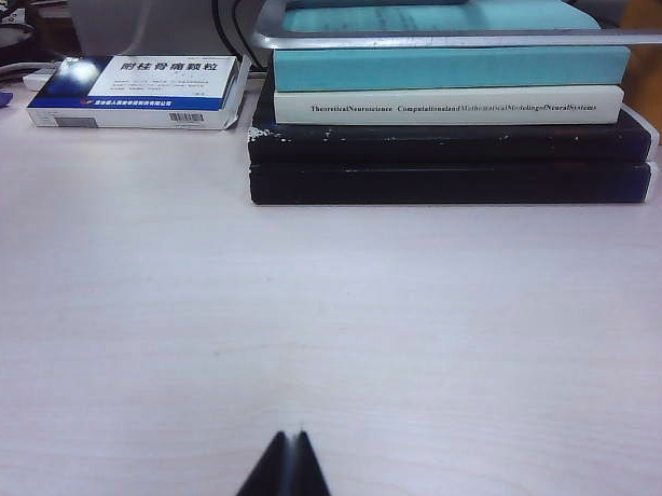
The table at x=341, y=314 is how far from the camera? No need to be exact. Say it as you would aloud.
Twenty-eight centimetres

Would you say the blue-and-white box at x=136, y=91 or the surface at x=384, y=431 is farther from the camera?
The blue-and-white box at x=136, y=91

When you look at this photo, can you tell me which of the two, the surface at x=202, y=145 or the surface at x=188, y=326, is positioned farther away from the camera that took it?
The surface at x=202, y=145

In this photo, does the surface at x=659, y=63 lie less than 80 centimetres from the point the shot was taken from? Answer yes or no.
Yes

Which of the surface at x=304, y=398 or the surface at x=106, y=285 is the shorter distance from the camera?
The surface at x=304, y=398

